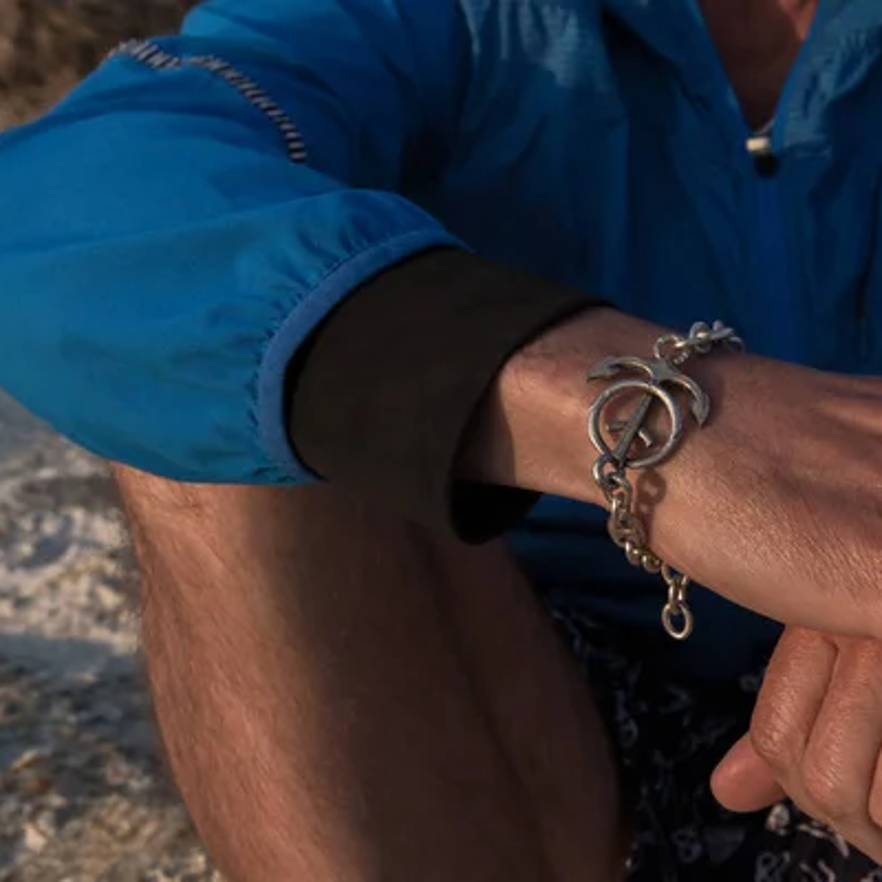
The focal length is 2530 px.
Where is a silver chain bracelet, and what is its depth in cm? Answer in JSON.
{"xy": [649, 446], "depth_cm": 84.3}
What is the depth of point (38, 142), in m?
0.948
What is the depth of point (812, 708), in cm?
88.7
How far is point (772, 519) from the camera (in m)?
0.832
